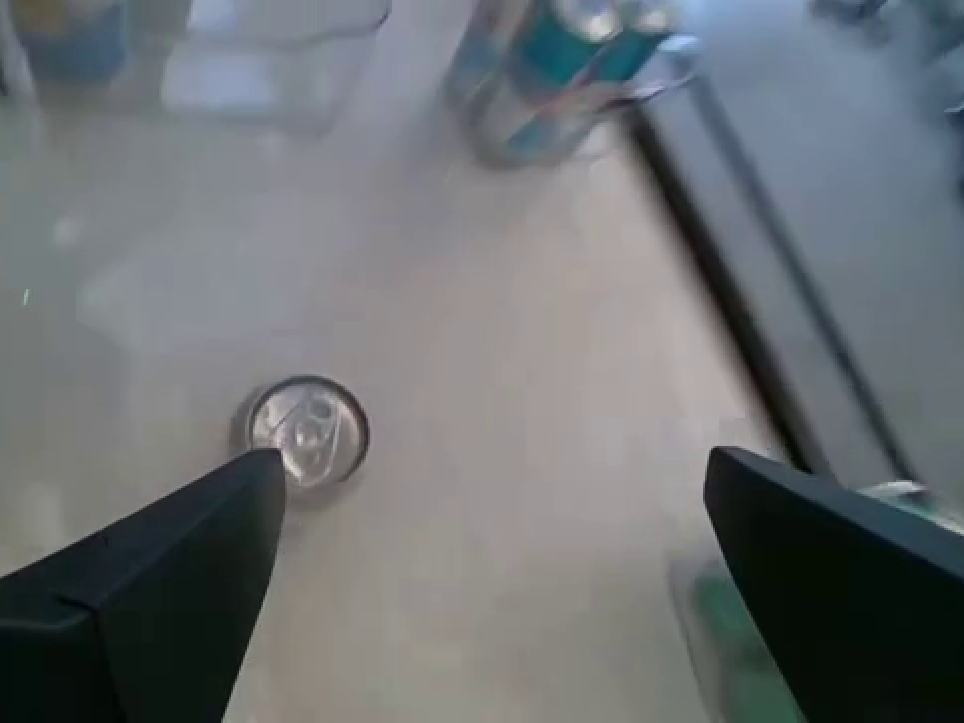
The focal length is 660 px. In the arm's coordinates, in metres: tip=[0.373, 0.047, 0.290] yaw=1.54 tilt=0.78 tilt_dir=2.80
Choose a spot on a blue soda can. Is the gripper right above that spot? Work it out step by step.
Blue soda can: at (571, 29)
Where the gripper would land: (307, 574)
Offset right in the image ≈ 0.128 m
Offset up in the image ≈ 0.330 m
Image right, in the arm's axes = (cos(yaw), sin(yaw)) = (cos(1.54), sin(1.54)) = (0.031, 1.000)
Image up, in the arm's axes = (-sin(yaw), cos(yaw)) = (-1.000, 0.031)
Move = offset right × image right + offset up × image up = 0.128 × (0.031, 1.000) + 0.330 × (-1.000, 0.031) = (-0.326, 0.138) m
Goal = tip + move = (0.373, 0.047) + (-0.326, 0.138) = (0.047, 0.185) m
Length of the move = √((-0.326)² + 0.138²) = 0.354 m
Lined up (within 0.02 m)? 0.354 ≥ 0.02, so no
